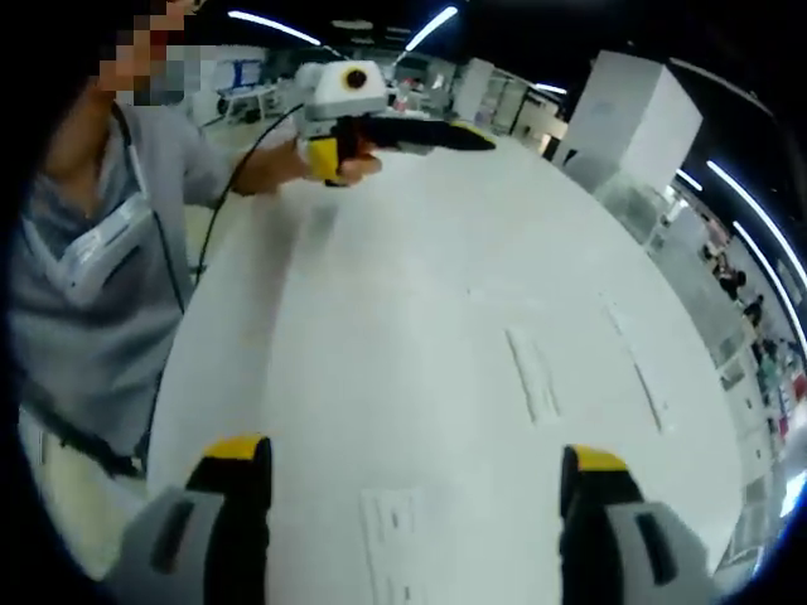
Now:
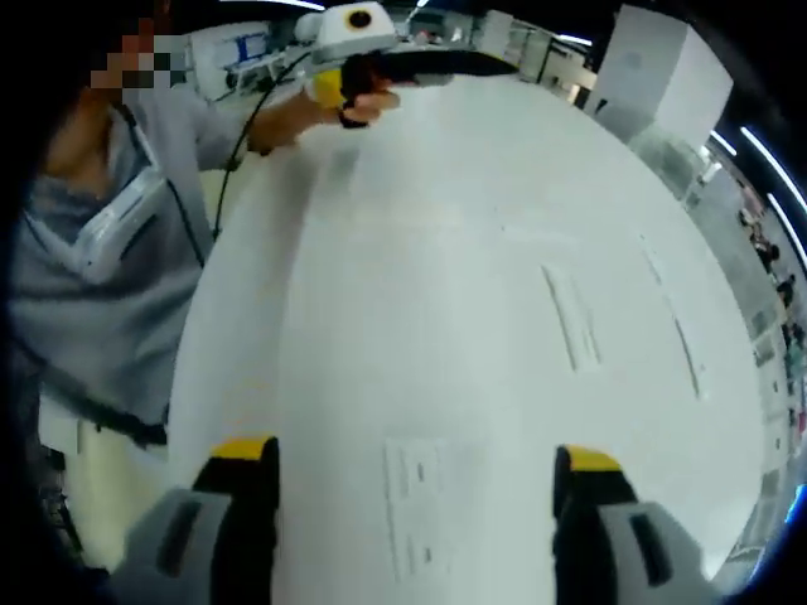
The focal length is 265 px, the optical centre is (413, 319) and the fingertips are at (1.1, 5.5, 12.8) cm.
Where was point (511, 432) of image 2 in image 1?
[477, 483]
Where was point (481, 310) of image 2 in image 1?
[448, 374]
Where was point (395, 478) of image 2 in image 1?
[372, 525]
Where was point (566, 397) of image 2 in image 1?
[528, 449]
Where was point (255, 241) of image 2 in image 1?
[237, 285]
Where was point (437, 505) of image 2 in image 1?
[412, 549]
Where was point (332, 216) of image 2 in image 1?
[312, 272]
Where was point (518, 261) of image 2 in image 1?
[484, 326]
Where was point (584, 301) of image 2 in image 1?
[545, 362]
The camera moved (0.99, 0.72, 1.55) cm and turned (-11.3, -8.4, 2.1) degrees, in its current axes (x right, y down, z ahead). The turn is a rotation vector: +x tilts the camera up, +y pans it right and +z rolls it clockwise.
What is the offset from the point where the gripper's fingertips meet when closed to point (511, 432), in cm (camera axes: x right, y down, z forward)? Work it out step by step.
Same point in image 1: (477, 483)
Lens distortion: too large to triangulate
Depth by eye ≈ 15.9 cm
Right of the camera ≈ 6.6 cm
Down from the camera ≈ 7.7 cm
From the fingertips = (right, down, depth) - fingertips = (6.6, 7.7, 15.9) - (1.1, 5.5, 12.8) = (5.5, 2.2, 3.1) cm
If I closed now, would that point be between the fingertips? no
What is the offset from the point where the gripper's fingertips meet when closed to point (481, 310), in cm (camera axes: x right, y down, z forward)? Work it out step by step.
Same point in image 1: (448, 374)
Lens distortion: small
Without the rotation = (448, 374) rotated by (11.3, 8.4, -2.1) degrees = (489, 320)
Disparity in y = 320 - 310 = 10 px
Pixels from centre = 320 - 319 = 1 px
Depth = (focal length * move down - pixels from centre * move ahead) / disparity = (265 * 0.72 - 1 * 1.55) / 10 = (190.8 - 1.55) / 10 = 189.25 / 10 = 18.9 cm
Right of the camera = (x - centre x) * depth / focal length = (481 - 413) * 18.9 / 265 = 4.8 cm
Down from the camera = (y - centre y) * depth / focal length = (310 - 319) * 18.9 / 265 = -0.6 cm
From the fingertips = (right, down, depth) - fingertips = (4.8, -0.6, 18.9) - (1.1, 5.5, 12.8) = (3.7, -6.1, 6.1) cm
If I closed now, would that point be between the fingertips? no
